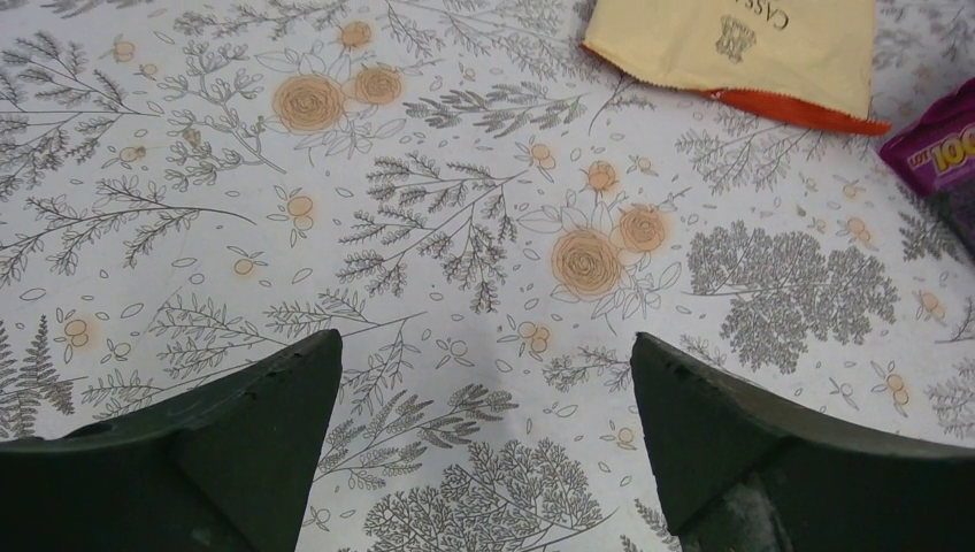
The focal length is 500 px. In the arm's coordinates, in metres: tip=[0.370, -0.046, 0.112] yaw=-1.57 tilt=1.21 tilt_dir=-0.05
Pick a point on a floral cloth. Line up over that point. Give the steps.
Floral cloth: pixel (370, 167)
Where the gripper would land: (461, 387)
Gap right in the image ≈ -0.053 m
Gap up in the image ≈ 0.119 m
Image right, in the arm's axes = (cos(yaw), sin(yaw)) = (cos(-1.57), sin(-1.57)) = (0.001, -1.000)
Image up, in the arm's axes = (-sin(yaw), cos(yaw)) = (1.000, 0.001)
Move = gap right × image right + gap up × image up = -0.053 × (0.001, -1.000) + 0.119 × (1.000, 0.001) = (0.119, 0.053) m
Target = tip + move = (0.370, -0.046) + (0.119, 0.053) = (0.489, 0.007) m
Length of the move = √(0.119² + 0.053²) = 0.130 m
Lined up before the move (within 0.02 m)? 0.130 ≥ 0.02, so no
